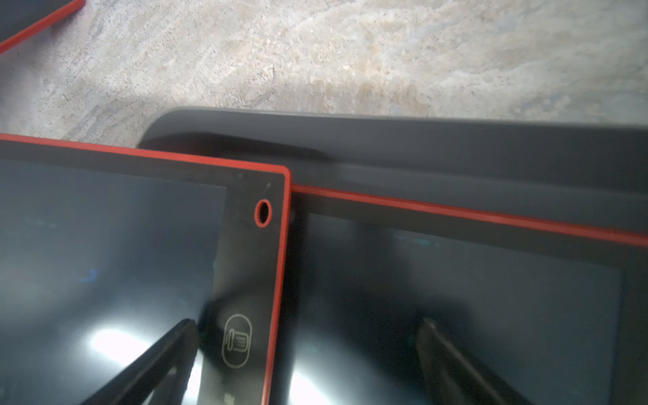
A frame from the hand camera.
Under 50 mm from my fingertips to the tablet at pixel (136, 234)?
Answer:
no
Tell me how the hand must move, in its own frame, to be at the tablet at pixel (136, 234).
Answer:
80 mm to the left, 29 mm up, 23 mm forward
